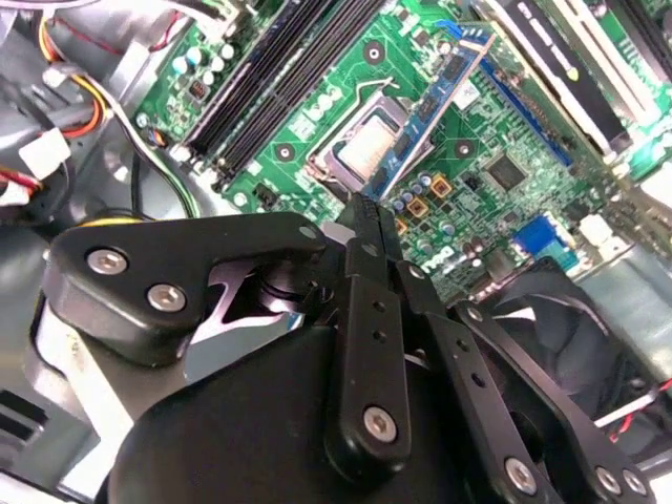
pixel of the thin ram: (432,114)
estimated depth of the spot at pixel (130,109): 0.24 m
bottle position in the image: No bottle visible
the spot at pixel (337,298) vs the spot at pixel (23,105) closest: The spot at pixel (337,298)
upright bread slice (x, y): Not in this picture
